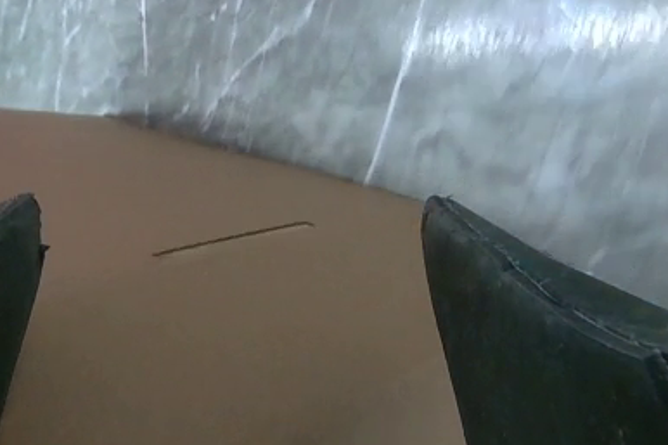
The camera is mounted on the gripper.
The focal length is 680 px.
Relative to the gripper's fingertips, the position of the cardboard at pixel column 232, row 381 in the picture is lower.
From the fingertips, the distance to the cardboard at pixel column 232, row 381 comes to 3.7 cm.
